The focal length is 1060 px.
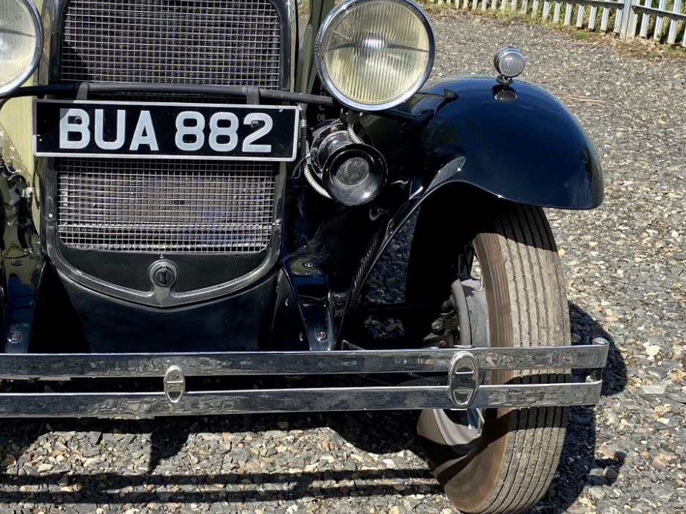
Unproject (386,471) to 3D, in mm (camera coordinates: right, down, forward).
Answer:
(107, 561, 2869)

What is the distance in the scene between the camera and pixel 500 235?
2504 millimetres

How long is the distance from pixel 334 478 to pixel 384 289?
1196mm

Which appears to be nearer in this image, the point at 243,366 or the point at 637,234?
the point at 243,366

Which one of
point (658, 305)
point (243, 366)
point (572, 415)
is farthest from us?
point (658, 305)

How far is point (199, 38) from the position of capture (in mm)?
2326

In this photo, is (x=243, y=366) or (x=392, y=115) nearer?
(x=243, y=366)

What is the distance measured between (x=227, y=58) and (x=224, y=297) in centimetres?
57

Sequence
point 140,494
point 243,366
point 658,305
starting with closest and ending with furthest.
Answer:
point 243,366
point 140,494
point 658,305

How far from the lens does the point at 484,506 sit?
2.60 meters

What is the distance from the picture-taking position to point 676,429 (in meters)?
3.20

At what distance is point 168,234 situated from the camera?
95.1 inches

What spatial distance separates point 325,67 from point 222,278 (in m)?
0.57

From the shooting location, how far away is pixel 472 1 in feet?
32.8

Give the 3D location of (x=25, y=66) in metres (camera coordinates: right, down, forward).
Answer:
(-0.66, -0.40, 2.13)

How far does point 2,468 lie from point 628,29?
23.0 ft

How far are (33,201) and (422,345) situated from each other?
42.6 inches

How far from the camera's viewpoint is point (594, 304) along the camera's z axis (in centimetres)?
398

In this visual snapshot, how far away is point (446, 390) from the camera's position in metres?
2.28

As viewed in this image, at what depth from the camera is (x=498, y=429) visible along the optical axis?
2.53 m

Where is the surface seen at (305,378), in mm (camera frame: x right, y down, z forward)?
(-98, 301, 2676)

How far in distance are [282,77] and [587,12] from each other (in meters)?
6.99
